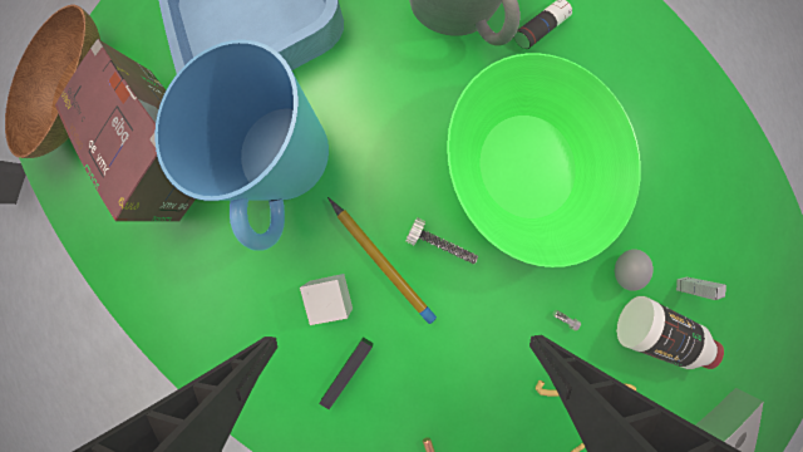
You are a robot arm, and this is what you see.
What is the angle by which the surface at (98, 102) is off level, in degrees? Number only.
0
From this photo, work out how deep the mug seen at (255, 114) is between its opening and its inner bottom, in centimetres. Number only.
10
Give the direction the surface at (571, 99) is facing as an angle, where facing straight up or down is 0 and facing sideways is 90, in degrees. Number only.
57
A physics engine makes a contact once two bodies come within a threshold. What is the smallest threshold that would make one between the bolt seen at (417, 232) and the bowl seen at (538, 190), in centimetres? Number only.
3
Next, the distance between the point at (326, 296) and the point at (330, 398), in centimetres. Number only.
9
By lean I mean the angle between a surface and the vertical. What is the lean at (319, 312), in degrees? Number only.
90
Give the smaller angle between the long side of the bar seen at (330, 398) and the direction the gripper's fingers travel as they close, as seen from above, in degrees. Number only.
57
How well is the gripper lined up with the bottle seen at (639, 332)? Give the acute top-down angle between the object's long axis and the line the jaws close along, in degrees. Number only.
23
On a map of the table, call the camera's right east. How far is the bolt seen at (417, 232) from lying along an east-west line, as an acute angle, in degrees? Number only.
25
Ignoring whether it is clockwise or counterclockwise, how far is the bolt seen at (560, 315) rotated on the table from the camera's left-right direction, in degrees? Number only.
31
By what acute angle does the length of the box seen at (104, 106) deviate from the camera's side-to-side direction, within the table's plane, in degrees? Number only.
44
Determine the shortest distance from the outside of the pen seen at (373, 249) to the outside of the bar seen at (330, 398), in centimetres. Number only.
4
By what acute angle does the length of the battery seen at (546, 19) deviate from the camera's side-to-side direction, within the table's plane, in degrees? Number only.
43
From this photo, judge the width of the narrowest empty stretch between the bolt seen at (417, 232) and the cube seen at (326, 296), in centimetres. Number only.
5
